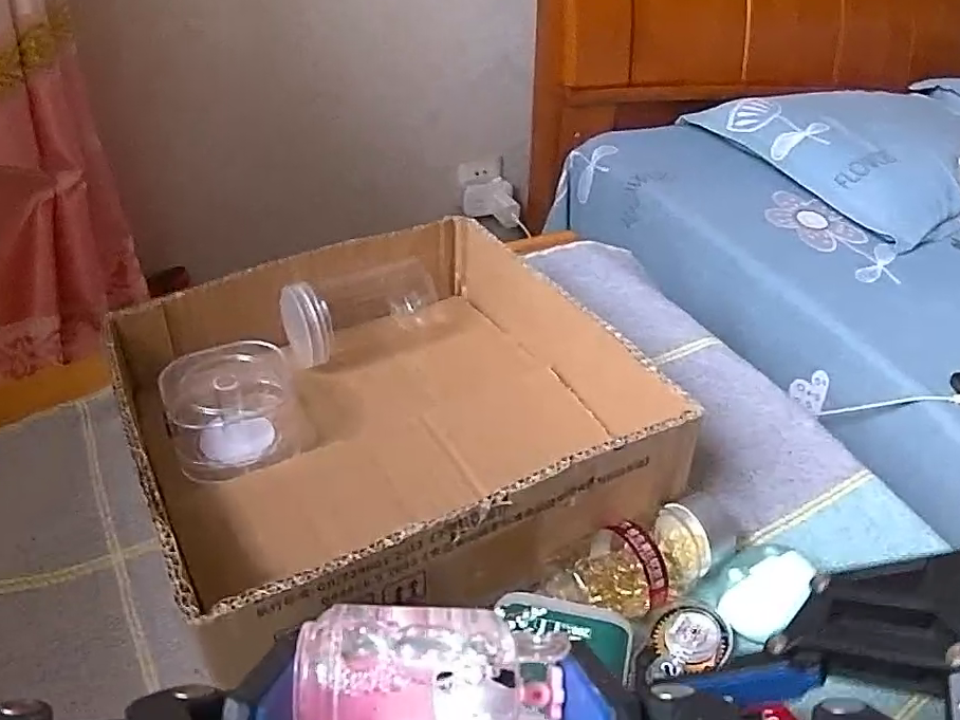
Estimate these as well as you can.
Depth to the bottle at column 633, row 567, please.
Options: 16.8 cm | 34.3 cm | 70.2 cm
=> 34.3 cm
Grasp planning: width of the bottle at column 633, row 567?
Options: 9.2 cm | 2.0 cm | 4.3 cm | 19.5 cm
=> 4.3 cm
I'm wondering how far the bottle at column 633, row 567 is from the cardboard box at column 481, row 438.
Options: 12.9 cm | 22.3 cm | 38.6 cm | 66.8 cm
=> 12.9 cm
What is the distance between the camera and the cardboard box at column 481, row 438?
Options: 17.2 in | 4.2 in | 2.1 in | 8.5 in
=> 17.2 in
